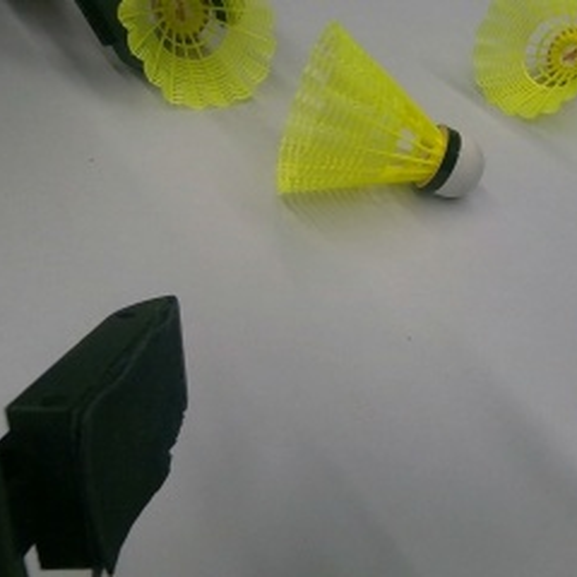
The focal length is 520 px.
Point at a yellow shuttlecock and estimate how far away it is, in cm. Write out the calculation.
Location: (200, 42)
Endpoints: (135, 54), (272, 54)
Size in the image = 272 - 135 = 137 px
Actual size ~ 5.9 cm
Depth = focal length * actual size / size in the image = 520 * 5.9 / 137 = 22.4 cm
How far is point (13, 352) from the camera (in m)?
0.152
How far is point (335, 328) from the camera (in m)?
0.175
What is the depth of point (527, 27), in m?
0.280
